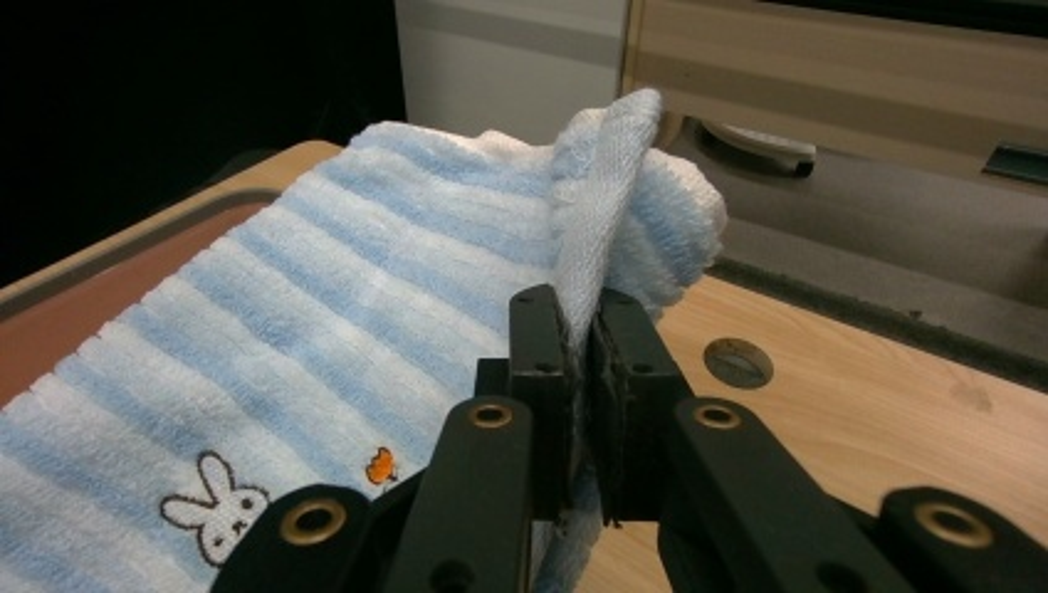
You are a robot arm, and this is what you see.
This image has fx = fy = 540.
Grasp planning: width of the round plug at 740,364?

Approximately 49 millimeters.

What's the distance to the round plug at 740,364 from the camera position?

Roughly 389 millimeters from the viewpoint.

